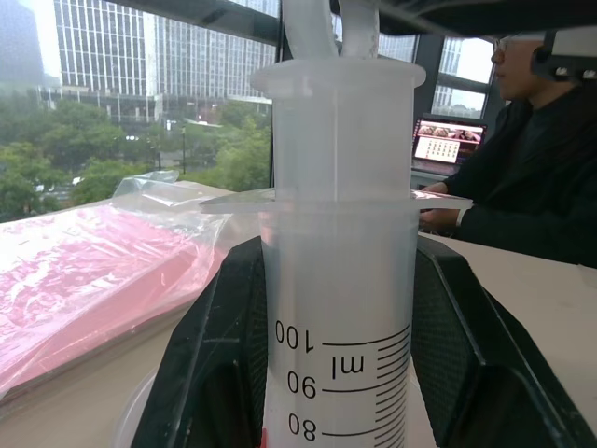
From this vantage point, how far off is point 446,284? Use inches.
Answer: 2.7 in
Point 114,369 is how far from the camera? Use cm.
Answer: 23.1 cm
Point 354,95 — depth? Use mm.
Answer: 73 mm
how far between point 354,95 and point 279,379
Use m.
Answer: 0.065 m
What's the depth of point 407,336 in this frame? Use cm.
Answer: 8.4 cm
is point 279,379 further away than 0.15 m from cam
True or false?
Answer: false
